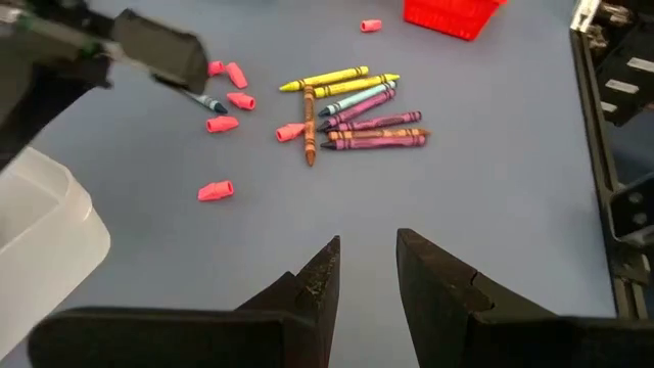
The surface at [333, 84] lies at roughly 326mm from the camera.
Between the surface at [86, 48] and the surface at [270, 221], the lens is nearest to the surface at [86, 48].
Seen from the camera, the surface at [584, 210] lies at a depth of 274mm.
